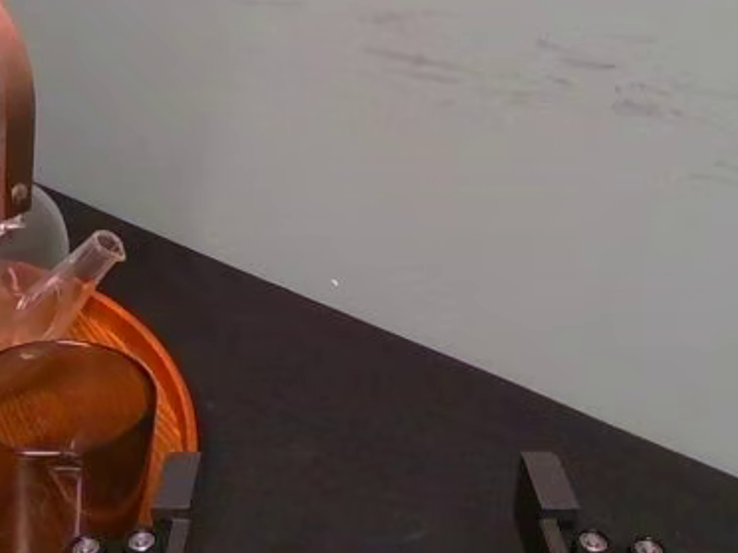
Pixel 506,159 and pixel 713,113: distance? [centimetres] 10.4cm
Check whether the distance from the camera to pixel 231,113 exceeds 30cm. yep
Which of these two is further from the camera: pixel 133,312, pixel 713,113? pixel 133,312
Give me the range from the camera to pixel 318,175. [centimetres] 48.0cm
